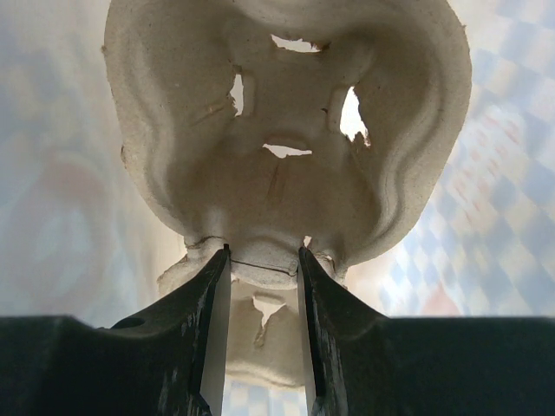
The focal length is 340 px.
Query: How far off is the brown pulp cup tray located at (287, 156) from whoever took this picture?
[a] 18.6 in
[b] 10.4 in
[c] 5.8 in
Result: c
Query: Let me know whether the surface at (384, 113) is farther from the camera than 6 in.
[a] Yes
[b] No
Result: b
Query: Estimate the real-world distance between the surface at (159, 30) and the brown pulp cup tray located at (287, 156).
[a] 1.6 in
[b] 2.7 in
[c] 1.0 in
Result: b
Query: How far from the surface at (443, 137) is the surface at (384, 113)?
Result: 0.8 in
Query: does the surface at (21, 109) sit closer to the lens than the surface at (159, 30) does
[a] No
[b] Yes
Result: a
